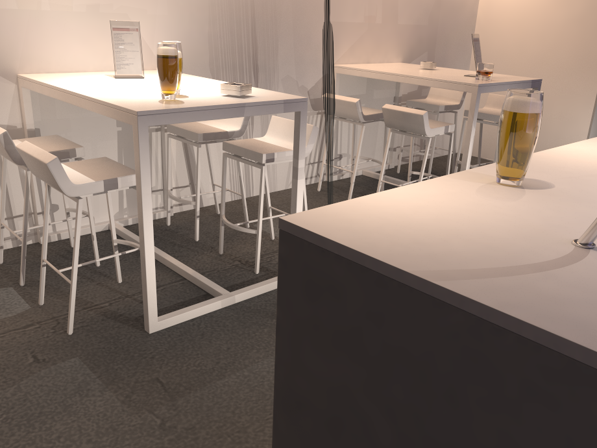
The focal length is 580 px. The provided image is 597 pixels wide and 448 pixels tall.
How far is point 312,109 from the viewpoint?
5.22 meters

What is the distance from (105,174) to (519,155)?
1.96 meters

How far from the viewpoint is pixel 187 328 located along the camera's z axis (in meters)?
2.90

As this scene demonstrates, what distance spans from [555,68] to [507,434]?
234 inches

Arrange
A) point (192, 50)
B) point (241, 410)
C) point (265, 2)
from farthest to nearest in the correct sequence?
point (265, 2), point (192, 50), point (241, 410)

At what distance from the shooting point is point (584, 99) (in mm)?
5842

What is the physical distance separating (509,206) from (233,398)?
149cm

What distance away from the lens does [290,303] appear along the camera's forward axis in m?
1.27

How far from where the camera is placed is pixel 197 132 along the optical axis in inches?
150

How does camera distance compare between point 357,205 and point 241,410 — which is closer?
point 357,205

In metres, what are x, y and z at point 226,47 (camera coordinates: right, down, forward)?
(-0.55, -1.35, 4.43)

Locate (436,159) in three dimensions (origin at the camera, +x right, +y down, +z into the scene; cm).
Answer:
(160, -75, 668)

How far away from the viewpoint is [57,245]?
383 cm

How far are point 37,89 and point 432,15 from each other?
4.19 meters

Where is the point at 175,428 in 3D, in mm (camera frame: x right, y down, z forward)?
(-472, 786, 2204)

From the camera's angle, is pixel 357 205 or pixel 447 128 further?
pixel 447 128

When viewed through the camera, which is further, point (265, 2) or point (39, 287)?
point (265, 2)

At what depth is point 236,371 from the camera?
8.45 feet

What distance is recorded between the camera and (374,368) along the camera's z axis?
1109 mm

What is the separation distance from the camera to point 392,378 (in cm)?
108

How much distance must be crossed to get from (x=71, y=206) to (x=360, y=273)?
3322mm

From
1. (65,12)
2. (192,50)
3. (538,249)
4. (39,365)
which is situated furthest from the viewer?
(192,50)

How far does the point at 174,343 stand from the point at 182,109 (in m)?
1.10
